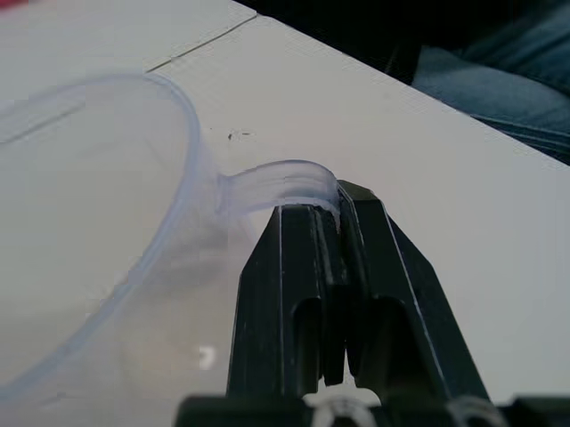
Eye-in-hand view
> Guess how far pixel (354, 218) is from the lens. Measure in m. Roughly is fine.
0.07 metres
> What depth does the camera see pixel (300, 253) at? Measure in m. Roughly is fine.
0.06 metres
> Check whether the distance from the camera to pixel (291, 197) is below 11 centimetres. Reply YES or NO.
YES
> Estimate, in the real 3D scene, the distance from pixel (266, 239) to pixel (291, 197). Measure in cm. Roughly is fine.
2 centimetres
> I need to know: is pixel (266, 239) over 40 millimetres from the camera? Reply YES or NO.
YES
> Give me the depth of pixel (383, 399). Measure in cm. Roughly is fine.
6 centimetres
